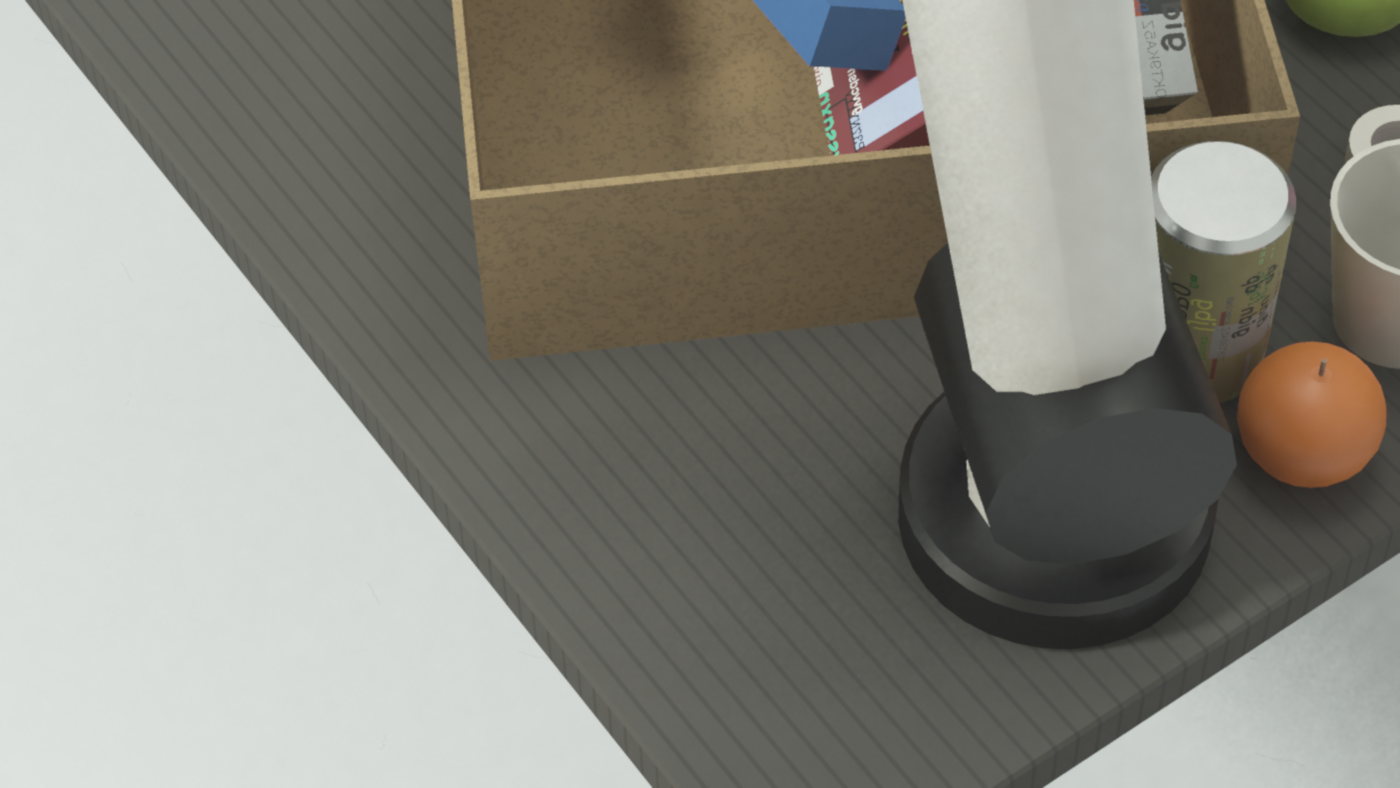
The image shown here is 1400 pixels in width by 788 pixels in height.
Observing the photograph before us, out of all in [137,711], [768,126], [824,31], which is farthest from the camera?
[137,711]

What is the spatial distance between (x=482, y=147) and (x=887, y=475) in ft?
0.93

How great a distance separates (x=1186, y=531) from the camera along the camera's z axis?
1382 mm

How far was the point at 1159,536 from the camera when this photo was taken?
1.34m

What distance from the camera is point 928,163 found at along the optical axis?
1411mm

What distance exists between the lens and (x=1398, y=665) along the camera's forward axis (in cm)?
226.2

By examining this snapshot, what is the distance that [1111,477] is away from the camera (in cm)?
129.9

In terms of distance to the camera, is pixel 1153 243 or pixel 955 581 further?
pixel 955 581

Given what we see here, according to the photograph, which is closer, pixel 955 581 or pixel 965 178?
pixel 965 178

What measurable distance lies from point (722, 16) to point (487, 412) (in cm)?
27.7

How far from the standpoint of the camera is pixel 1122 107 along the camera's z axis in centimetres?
115.2

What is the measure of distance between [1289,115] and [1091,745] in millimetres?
301

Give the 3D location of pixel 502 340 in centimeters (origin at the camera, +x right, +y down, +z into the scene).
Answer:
(-9.4, -2.6, 147.9)

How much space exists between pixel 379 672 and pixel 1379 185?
1.03 m

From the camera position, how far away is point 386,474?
238.2cm

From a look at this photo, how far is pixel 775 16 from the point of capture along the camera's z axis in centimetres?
147.0

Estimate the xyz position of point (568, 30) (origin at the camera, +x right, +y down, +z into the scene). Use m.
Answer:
(-0.069, -0.190, 1.615)
